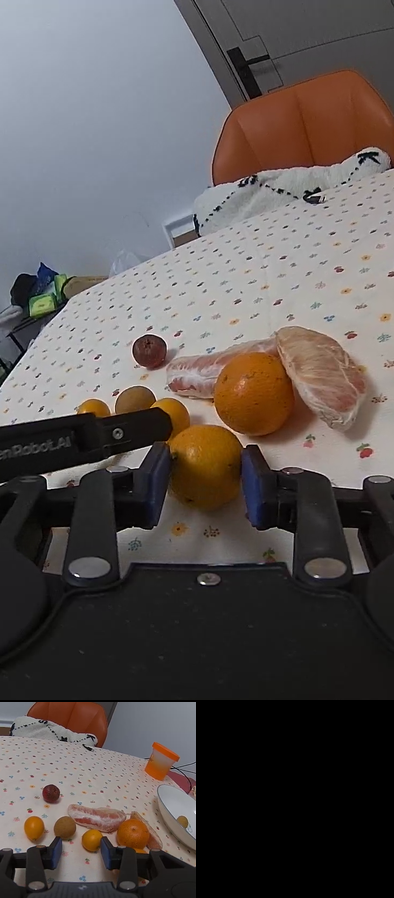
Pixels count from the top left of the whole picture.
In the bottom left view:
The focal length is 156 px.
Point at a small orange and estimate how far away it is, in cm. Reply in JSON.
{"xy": [92, 840], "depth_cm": 16.5}
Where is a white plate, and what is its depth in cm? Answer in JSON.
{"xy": [167, 814], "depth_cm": 23.6}
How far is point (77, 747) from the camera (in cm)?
45.1
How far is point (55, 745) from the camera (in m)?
0.41
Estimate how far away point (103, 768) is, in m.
0.38
